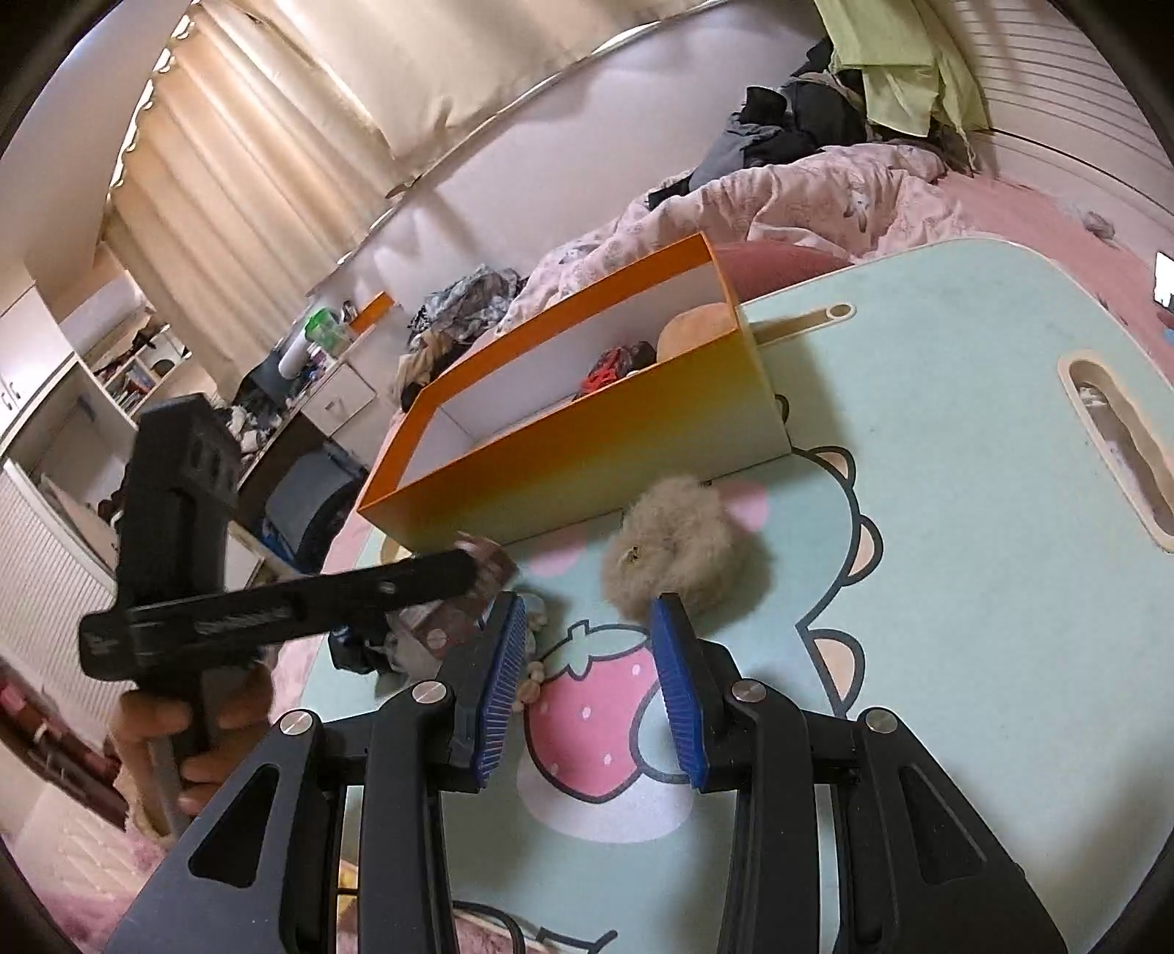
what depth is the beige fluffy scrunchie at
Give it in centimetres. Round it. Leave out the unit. 15
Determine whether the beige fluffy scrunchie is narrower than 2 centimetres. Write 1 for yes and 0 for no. 0
